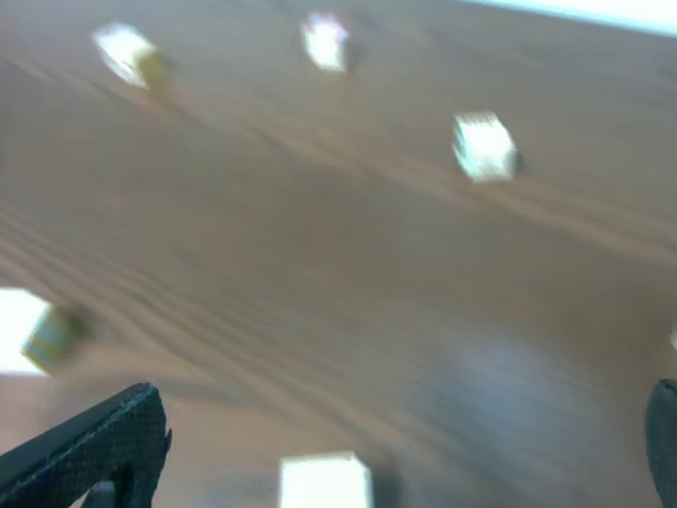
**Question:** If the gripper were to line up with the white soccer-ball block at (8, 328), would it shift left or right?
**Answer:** Left

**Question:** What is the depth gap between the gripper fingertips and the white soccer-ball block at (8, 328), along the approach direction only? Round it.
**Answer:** 0.13 m

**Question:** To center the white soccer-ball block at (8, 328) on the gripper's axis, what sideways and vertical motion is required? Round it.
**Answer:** 0.19 m left / 0.07 m down

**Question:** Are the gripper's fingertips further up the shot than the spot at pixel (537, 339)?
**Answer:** No

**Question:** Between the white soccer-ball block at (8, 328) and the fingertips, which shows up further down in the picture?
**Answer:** The fingertips

